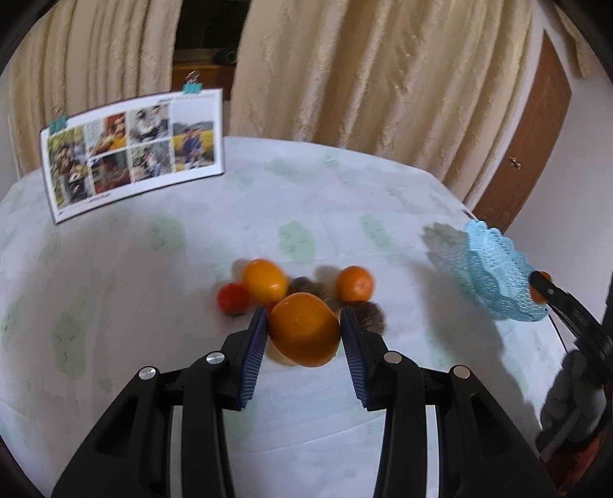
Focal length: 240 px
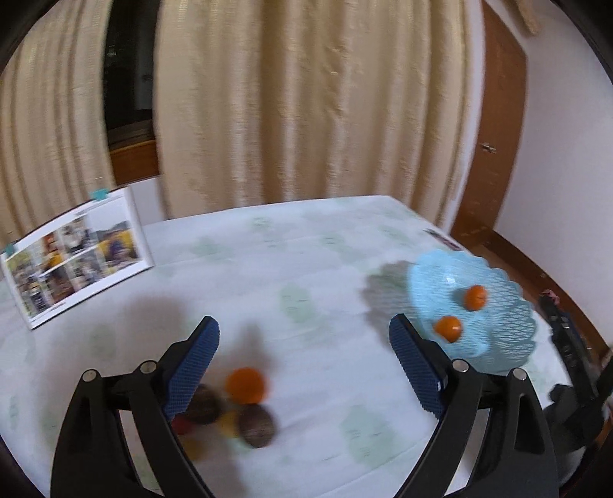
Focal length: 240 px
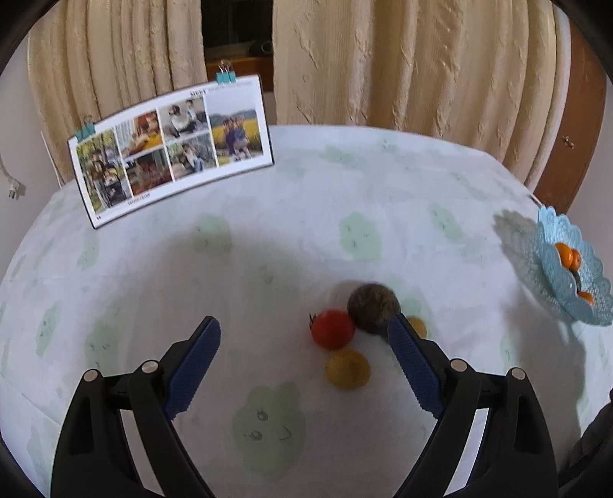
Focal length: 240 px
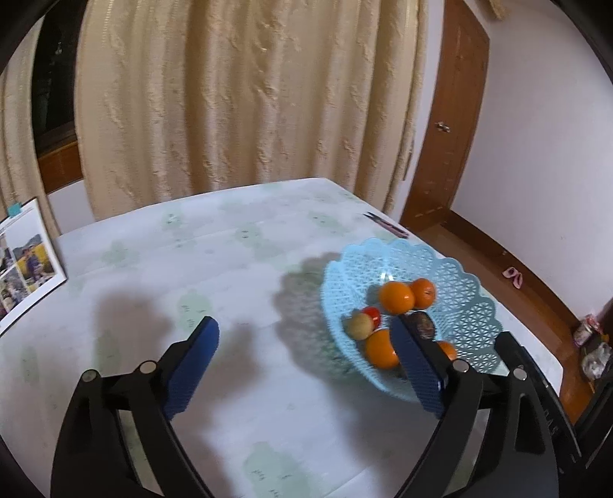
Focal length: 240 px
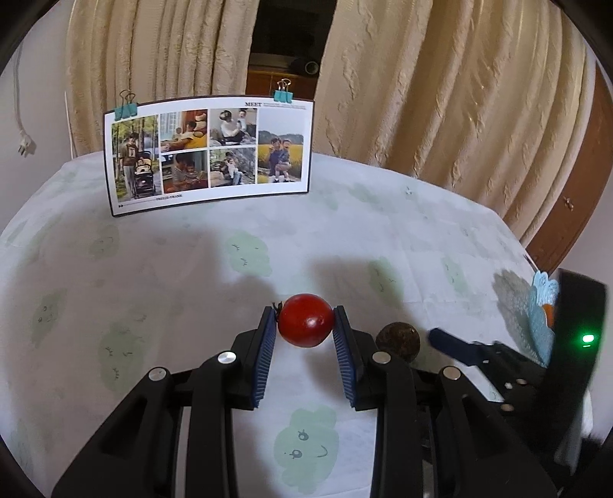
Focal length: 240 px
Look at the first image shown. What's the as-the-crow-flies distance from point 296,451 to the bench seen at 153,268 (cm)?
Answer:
20.7 cm
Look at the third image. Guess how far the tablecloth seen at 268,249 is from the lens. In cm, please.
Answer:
21.8 cm
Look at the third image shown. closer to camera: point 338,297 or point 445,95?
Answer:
Point 338,297
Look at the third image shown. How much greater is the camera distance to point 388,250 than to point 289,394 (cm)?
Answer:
8.7 cm
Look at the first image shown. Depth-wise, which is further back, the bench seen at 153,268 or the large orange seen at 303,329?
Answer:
The bench
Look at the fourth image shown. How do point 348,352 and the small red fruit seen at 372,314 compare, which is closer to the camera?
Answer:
Point 348,352
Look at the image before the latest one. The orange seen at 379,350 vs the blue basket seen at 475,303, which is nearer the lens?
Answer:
The orange
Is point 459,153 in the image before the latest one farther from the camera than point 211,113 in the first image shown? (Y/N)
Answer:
Y
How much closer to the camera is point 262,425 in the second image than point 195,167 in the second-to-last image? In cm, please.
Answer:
43.0 cm
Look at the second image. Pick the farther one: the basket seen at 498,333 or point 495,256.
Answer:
Point 495,256
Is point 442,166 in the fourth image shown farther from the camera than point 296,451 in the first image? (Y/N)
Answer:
Y
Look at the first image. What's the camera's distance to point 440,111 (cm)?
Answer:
63.8 cm
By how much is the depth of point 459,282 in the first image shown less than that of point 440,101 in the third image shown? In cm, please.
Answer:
20.8 cm
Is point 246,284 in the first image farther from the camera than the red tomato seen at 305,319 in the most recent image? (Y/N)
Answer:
Y
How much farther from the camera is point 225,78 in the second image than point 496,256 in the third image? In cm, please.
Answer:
21.2 cm
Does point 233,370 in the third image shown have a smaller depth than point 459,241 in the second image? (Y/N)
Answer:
Y
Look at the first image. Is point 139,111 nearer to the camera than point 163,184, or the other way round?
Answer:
Point 139,111
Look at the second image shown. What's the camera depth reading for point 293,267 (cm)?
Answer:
35.7 cm
